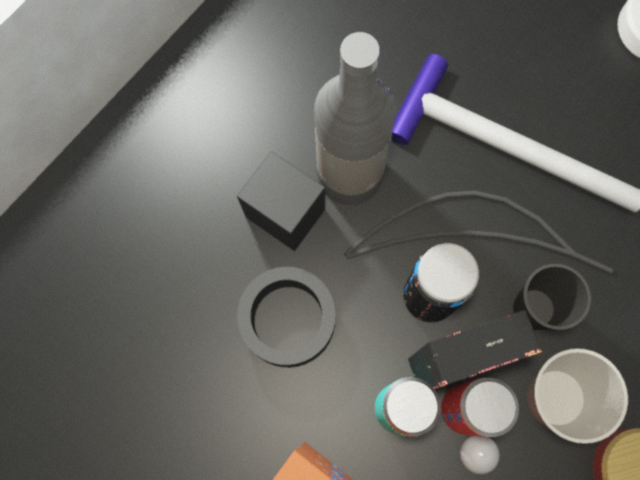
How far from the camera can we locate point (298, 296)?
84.1cm

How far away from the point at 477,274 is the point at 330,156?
18.0 cm

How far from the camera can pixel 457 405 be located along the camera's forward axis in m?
0.699

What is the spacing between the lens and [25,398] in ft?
2.684

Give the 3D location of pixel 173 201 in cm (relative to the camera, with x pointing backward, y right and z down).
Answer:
(-86.9, -17.0, -4.5)

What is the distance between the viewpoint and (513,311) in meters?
0.833

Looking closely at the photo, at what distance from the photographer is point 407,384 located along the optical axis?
2.246 feet

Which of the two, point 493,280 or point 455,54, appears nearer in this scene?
point 493,280

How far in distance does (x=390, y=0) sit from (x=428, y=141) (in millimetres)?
190

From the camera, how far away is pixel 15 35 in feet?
2.411

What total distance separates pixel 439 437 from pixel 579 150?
370 millimetres

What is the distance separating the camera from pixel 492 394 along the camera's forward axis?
26.82 inches

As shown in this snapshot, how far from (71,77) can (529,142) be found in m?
0.530

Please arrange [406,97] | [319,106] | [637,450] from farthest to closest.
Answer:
1. [406,97]
2. [637,450]
3. [319,106]

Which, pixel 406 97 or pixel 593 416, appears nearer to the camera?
pixel 593 416

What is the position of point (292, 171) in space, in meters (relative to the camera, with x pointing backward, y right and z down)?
(-0.786, -0.029, -0.072)

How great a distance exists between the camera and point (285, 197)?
0.779m

